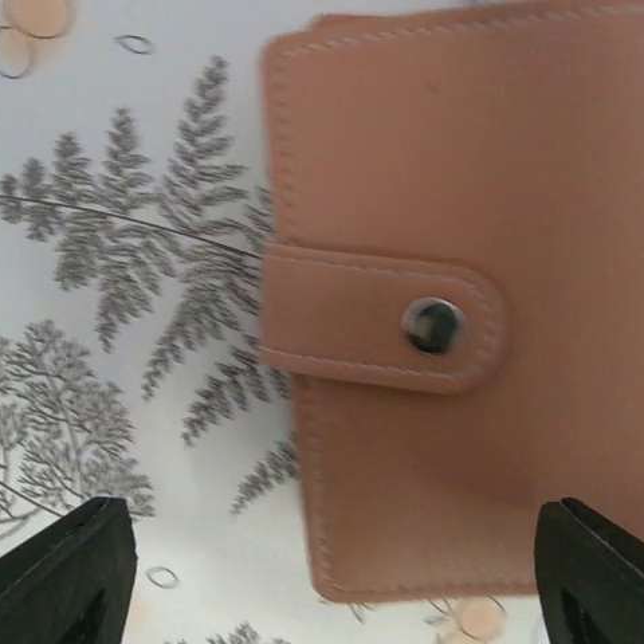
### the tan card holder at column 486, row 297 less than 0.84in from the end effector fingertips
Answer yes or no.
No.

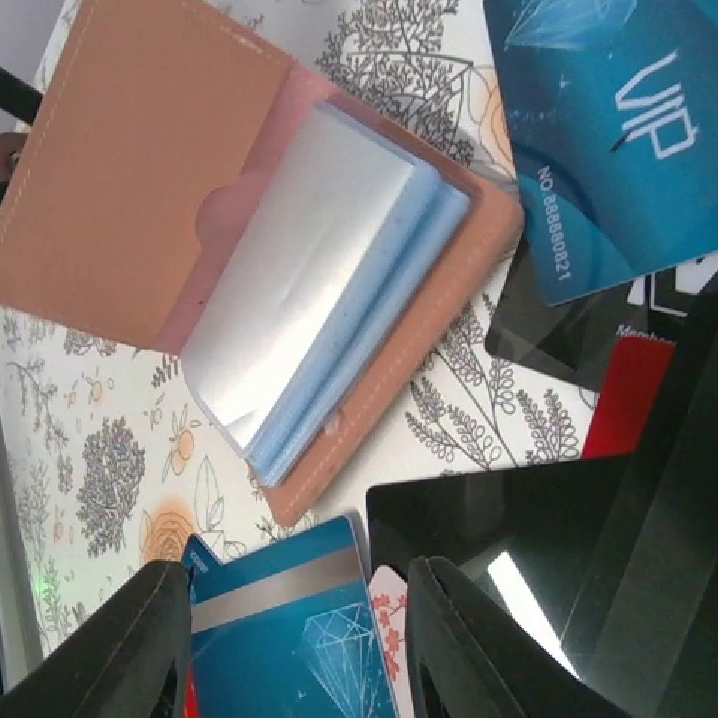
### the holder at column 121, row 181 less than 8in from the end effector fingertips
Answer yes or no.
Yes.

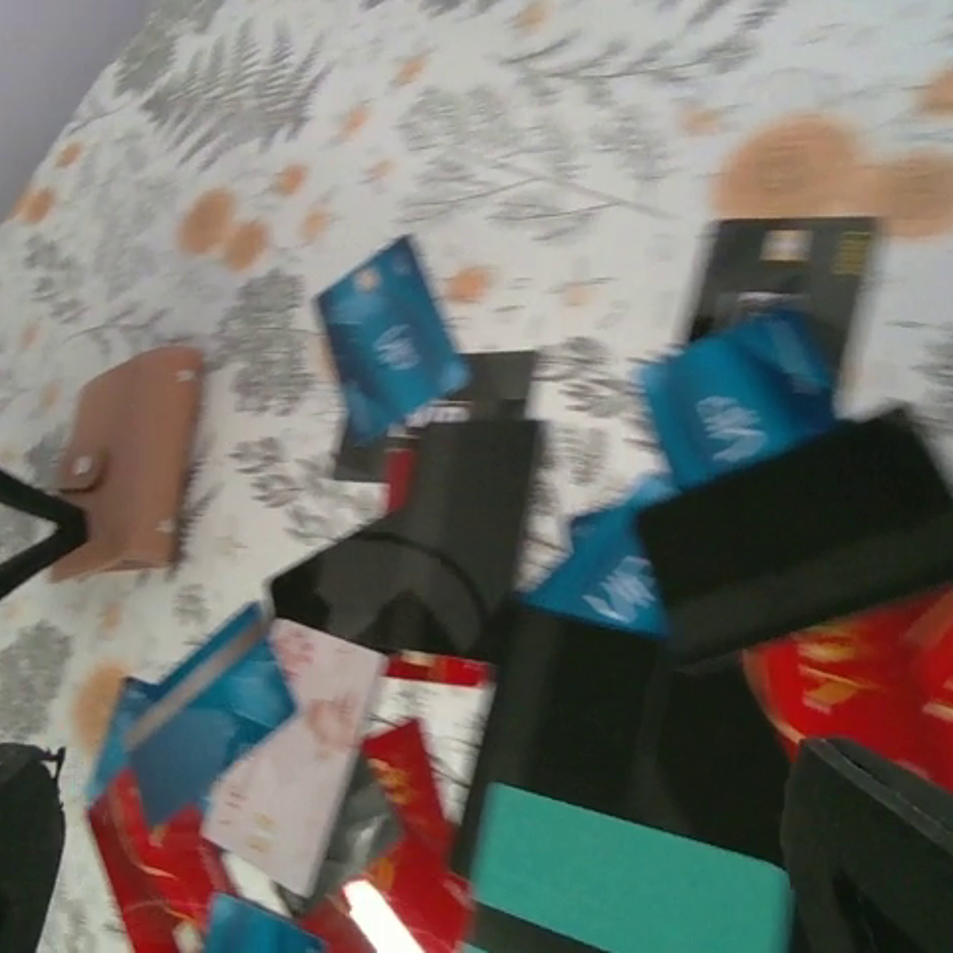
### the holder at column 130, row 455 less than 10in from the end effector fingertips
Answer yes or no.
No.

